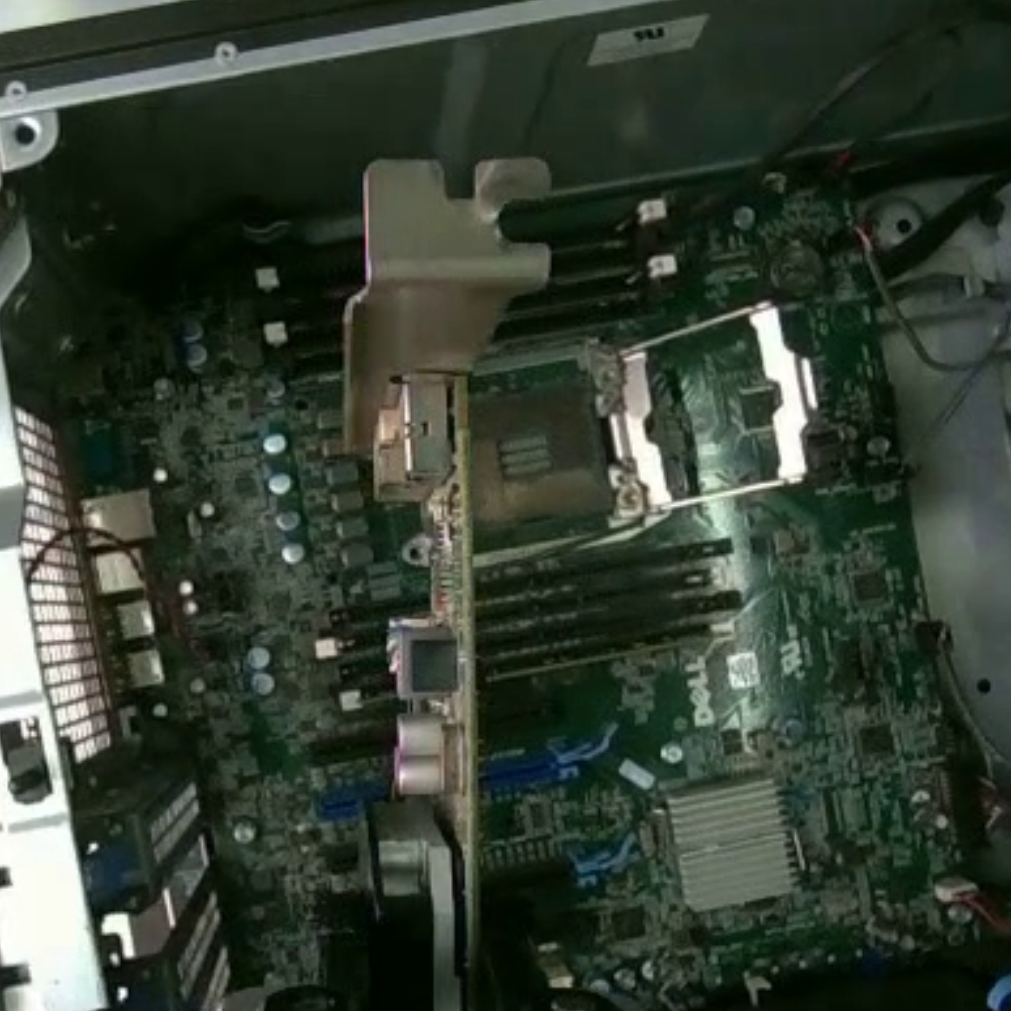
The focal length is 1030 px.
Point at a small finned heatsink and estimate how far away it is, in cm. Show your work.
Location: (727, 842)
Edge pixels: (719, 783), (743, 904)
Size in pixels = √((743 − 719)² + (904 − 783)²) = 123 px
Real size ≈ 4.7 cm
Depth = focal length × real size / size in pixels = 1030 × 4.7 / 123 = 39.4 cm
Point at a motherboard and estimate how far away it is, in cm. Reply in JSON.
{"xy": [239, 536], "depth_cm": 38.7}
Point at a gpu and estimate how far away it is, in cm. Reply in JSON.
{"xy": [421, 873], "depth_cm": 14.4}
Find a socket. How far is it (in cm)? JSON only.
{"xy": [578, 445], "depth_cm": 38.6}
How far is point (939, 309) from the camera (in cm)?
40.2
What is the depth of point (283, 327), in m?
0.367
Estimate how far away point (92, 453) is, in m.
0.376
